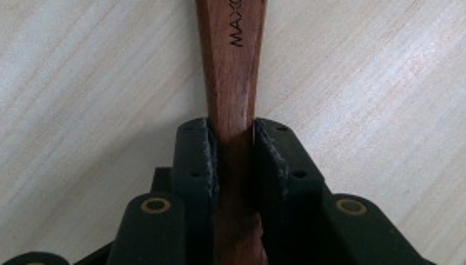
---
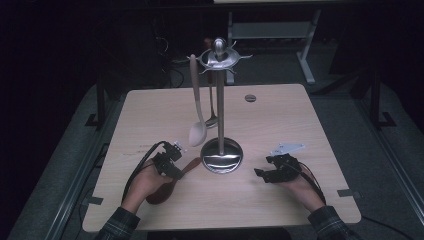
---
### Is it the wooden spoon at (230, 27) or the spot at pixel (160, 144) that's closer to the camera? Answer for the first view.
The wooden spoon at (230, 27).

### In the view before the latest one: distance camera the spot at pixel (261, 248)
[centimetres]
9.3 centimetres.

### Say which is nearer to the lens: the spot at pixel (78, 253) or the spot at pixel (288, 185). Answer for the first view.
The spot at pixel (288, 185).

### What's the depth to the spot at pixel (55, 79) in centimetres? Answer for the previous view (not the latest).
10.3 centimetres.

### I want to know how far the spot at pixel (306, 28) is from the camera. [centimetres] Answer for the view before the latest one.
11.8 centimetres.

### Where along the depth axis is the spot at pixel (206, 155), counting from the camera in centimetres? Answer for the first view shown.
7.9 centimetres.

